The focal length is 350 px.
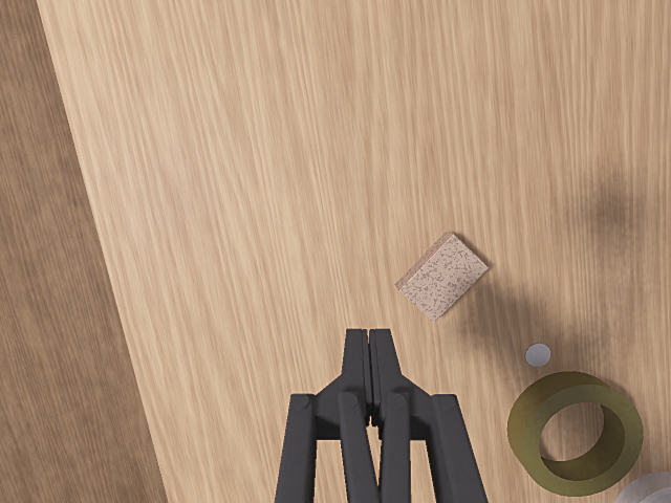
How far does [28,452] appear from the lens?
4.040 ft

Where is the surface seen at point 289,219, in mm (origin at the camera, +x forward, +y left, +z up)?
(301, 39, 27)

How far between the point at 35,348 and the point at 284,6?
1.412 metres

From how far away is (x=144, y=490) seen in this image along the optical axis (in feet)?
4.139

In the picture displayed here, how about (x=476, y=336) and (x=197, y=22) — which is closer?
(x=197, y=22)

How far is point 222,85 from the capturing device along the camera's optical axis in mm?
284

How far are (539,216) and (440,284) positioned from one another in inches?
4.21

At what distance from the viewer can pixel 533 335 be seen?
1.050 ft

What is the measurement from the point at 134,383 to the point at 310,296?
1.180m

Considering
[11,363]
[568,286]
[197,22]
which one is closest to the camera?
[197,22]

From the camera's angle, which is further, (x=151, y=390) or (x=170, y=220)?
(x=151, y=390)

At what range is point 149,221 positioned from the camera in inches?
11.77

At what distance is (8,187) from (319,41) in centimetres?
129.2

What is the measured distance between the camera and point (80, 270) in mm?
1140

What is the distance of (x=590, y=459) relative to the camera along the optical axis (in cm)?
33.1

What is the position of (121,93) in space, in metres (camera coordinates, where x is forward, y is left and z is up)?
(0.283, 0.172, 0.126)

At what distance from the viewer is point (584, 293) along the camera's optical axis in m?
0.315
